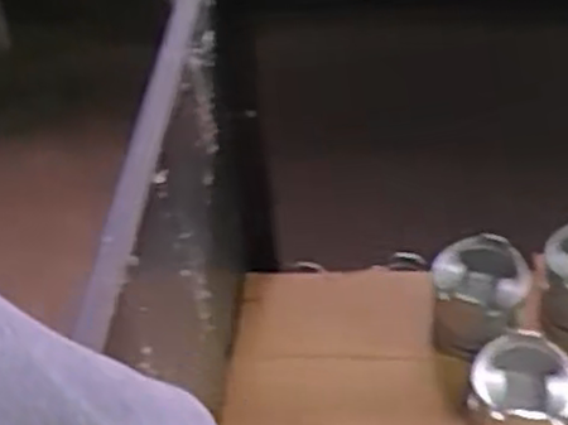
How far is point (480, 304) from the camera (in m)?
0.881
